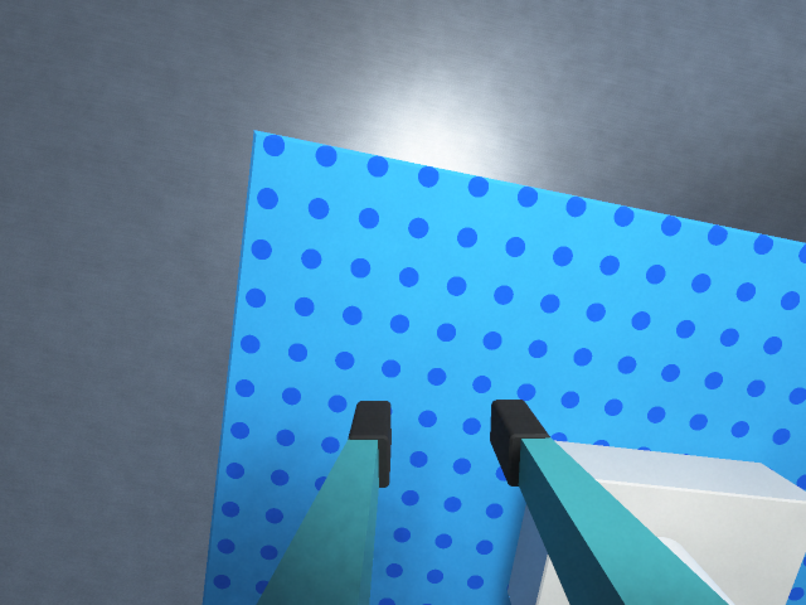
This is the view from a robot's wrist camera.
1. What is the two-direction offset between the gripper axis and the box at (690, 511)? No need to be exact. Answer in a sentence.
The sideways and vertical offset from the gripper's axis to the box is 119 millimetres to the right and 73 millimetres down.
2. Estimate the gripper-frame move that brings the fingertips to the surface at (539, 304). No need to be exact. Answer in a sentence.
To land the fingertips on the surface at (539, 304), translate the gripper 56 millimetres to the right, 15 millimetres up and 85 millimetres forward.
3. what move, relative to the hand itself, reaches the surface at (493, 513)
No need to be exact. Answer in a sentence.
Your fingertips get to the surface at (493, 513) if you move the hand 39 millimetres to the right, 100 millimetres down and 84 millimetres forward.
